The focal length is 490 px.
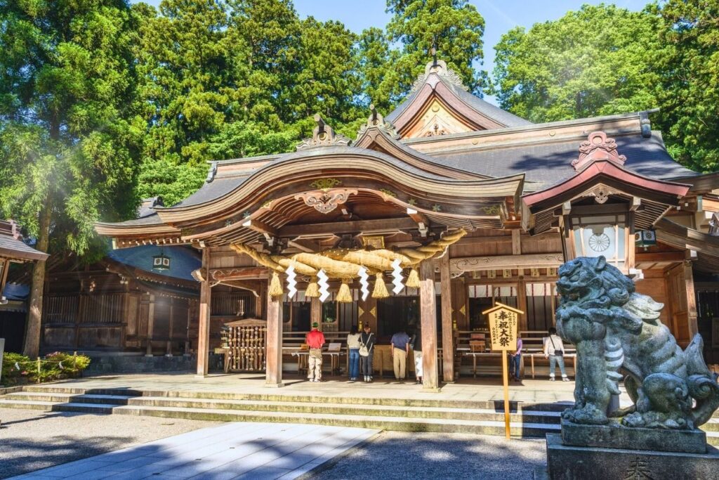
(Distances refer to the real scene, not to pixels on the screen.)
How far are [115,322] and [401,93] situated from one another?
21.5 metres

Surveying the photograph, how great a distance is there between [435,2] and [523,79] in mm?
7969

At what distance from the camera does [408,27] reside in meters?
32.3

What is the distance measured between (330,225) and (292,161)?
197 cm

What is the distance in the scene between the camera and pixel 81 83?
13.5m

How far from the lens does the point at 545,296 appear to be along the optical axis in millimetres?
13898

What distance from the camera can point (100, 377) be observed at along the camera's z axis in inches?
541

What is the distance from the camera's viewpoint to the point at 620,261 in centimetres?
711

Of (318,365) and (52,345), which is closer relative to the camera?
(318,365)

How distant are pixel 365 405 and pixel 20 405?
702cm

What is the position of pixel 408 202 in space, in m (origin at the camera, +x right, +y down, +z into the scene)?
(0.85, -0.66, 8.66)

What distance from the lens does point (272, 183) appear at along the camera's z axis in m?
9.08

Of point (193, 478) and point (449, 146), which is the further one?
point (449, 146)

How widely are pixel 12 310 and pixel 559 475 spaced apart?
19.8 meters

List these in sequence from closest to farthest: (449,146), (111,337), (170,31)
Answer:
(449,146), (111,337), (170,31)

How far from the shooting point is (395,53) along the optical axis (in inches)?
1287

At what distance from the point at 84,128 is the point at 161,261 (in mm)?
4230

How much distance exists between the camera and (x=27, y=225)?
13.0m

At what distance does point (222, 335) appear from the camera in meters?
16.1

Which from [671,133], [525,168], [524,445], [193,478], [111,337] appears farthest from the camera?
[671,133]

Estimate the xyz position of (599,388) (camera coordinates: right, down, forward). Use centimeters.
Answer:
(189, 117, 390)

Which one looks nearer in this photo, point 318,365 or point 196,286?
point 318,365

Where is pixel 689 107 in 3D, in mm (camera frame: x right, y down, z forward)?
(13355, -5376, 20047)
